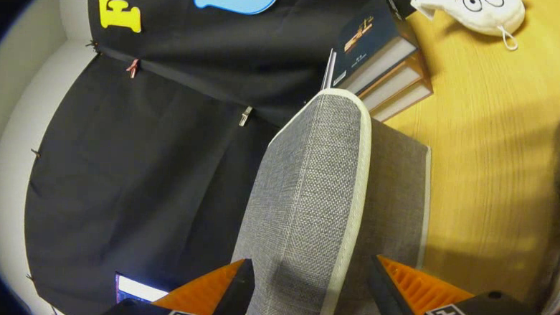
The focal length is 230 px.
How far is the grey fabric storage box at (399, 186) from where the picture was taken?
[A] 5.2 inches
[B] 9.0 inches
[B] 9.0 inches

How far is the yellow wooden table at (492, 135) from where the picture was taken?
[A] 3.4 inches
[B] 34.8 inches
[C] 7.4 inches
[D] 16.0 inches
[C] 7.4 inches

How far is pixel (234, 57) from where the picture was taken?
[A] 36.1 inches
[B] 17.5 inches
[A] 36.1 inches

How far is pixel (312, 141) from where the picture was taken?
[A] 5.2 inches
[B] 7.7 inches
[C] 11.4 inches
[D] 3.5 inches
[B] 7.7 inches

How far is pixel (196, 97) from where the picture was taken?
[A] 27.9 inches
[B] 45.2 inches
[B] 45.2 inches

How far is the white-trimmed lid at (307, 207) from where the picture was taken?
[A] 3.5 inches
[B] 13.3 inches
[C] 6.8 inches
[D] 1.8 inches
[C] 6.8 inches

